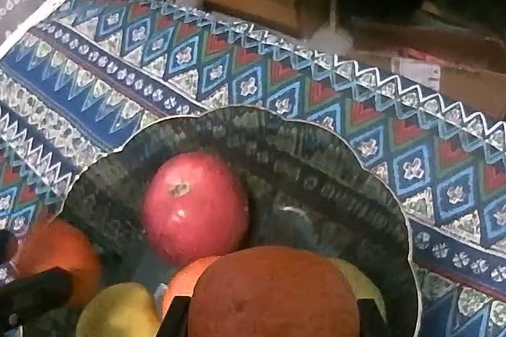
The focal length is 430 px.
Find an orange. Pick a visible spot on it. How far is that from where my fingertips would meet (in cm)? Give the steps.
Where the fingertips would meet: pixel (276, 322), depth ≈ 12.9 cm
Orange: pixel (274, 328), depth ≈ 9.0 cm
Ahead = object depth - fingertip depth = 9.0 - 12.9 = -3.9 cm
Right of the fingertips ≈ -0.1 cm
Down from the fingertips ≈ -1.0 cm
Total distance = sqrt(ahead^2 + right^2 + down^2) = sqrt((-3.9)^2 + (-0.1)^2 + (-1.0)^2) = 4.0 cm
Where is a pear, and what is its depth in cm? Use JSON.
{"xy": [113, 321], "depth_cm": 21.8}
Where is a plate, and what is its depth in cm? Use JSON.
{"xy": [381, 200], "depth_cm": 22.9}
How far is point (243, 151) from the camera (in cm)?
29.2
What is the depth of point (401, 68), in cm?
59.3
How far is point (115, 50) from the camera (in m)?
0.378
